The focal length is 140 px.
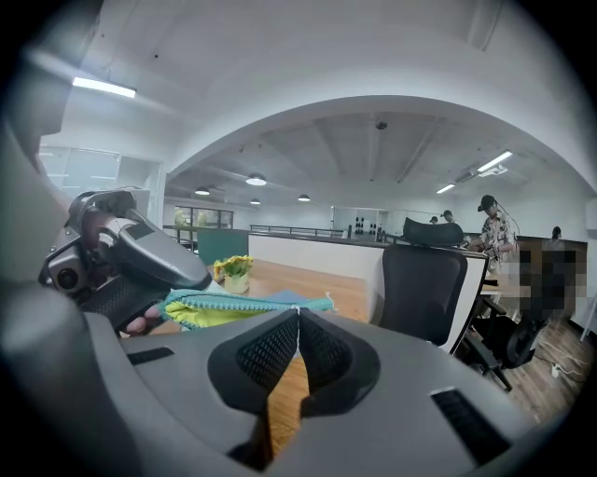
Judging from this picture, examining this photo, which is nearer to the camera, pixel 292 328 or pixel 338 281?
pixel 292 328

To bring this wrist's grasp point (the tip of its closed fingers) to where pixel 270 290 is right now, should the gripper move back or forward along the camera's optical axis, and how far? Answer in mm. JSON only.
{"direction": "forward", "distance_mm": 529}

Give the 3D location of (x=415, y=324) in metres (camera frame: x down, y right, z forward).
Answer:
(0.453, 0.610, 0.558)

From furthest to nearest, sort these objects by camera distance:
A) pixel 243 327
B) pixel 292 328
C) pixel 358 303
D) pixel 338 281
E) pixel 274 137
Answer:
pixel 274 137 → pixel 338 281 → pixel 358 303 → pixel 292 328 → pixel 243 327

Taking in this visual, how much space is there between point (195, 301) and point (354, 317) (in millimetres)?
520

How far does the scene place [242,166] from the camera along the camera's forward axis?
13.399 feet

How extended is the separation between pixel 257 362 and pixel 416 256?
84.2cm

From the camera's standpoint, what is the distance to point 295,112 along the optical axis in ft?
3.413

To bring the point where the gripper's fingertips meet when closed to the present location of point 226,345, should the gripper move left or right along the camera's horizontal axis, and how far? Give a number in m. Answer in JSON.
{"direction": "left", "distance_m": 0.029}

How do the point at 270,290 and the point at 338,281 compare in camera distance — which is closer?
the point at 270,290

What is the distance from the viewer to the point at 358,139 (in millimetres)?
2821

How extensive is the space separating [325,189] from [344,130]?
2.915 metres

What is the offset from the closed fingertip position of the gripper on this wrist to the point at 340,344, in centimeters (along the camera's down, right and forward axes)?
(0.1, 2.7, -4.4)

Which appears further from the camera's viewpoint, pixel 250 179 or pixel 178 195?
pixel 178 195

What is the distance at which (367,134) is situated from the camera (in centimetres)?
259.3

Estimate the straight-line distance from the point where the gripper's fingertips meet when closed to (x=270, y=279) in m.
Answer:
0.706

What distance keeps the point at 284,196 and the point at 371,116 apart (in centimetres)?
414.3

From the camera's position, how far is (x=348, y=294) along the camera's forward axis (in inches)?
24.56

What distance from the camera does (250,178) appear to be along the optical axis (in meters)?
3.163

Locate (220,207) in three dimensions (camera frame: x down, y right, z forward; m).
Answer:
(-1.373, -3.389, 5.441)

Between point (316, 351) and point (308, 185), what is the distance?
603.9cm

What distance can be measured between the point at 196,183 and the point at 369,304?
6.421 m

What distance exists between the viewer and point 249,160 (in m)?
3.840

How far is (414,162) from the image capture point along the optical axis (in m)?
3.085

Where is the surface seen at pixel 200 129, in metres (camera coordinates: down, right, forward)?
(-1.713, -1.553, 1.568)

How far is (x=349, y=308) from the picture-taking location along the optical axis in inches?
20.04

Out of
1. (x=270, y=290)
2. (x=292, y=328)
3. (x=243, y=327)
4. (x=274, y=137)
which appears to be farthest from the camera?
(x=274, y=137)
